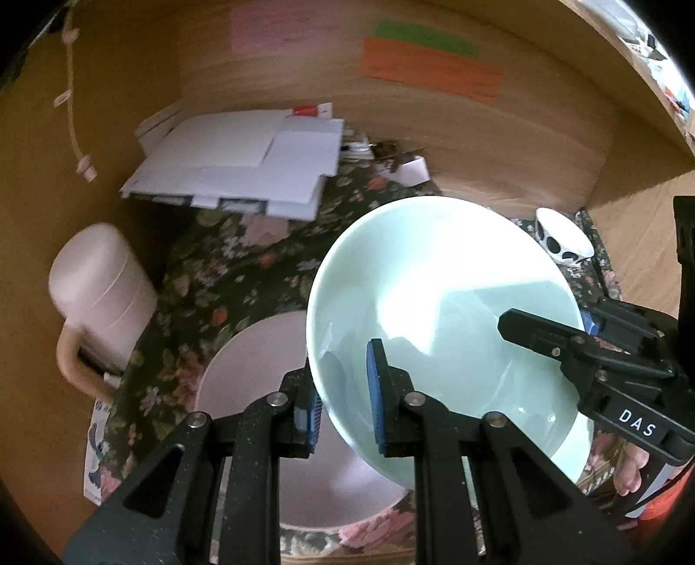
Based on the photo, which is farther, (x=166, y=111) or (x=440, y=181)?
(x=440, y=181)

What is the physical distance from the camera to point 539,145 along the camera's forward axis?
0.331 meters

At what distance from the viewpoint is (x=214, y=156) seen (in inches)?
8.32

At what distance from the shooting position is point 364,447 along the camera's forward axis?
89 mm

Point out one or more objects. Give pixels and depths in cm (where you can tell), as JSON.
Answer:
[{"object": "pale green bowl", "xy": [443, 330], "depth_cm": 14.4}, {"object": "cream lidded mug", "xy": [100, 296]}, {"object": "pale pink plate", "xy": [261, 374]}]

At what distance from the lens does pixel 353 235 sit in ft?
0.406

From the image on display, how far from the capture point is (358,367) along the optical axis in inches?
5.11

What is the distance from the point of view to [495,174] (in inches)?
15.25

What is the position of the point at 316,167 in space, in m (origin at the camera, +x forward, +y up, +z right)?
(0.210, 0.095, -0.026)

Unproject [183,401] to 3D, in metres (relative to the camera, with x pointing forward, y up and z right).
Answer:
(0.197, -0.114, -0.154)

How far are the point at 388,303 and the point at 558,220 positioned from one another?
0.507 meters

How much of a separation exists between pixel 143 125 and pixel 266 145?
171 millimetres

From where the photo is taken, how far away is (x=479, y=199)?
426 mm

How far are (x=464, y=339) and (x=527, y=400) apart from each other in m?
0.056

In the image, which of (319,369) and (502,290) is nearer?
(319,369)

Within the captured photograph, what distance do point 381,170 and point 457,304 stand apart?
0.217 meters

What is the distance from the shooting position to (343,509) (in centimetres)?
12.5

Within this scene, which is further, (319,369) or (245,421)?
(319,369)
